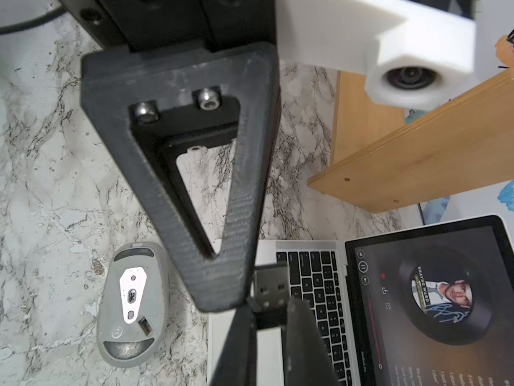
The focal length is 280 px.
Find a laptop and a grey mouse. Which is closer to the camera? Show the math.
Laptop: pixel (418, 299), depth ≈ 34.7 cm
Grey mouse: pixel (133, 310), depth ≈ 27.6 cm
Comparison: 27.6 < 34.7
Closer: grey mouse
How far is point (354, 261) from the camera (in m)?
0.423
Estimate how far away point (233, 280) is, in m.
0.085
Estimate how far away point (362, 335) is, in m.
0.389
